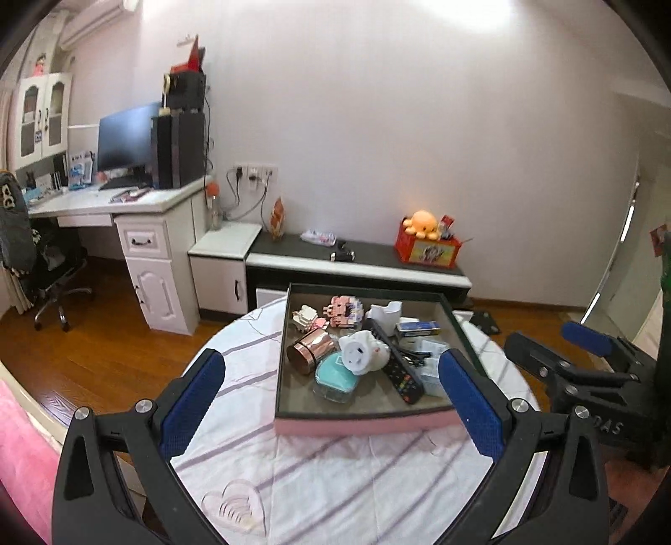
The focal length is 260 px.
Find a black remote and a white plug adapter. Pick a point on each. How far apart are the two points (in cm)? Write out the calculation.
Black remote: pixel (400, 372), depth: about 31.9 cm
White plug adapter: pixel (360, 350), depth: about 30.3 cm
Gap across the image: about 6.9 cm
Depth gap = 31.9 - 30.3 = 1.6 cm
Distance = sqrt(gap across the image^2 + depth gap^2) = sqrt(6.9^2 + 1.6^2) = 7.1 cm
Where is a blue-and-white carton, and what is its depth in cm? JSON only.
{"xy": [417, 327], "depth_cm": 38.8}
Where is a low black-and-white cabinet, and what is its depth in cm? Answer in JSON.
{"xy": [357, 268], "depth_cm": 125.0}
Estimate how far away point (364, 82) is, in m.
1.052
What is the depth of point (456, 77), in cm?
99.5
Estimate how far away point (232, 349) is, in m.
0.354
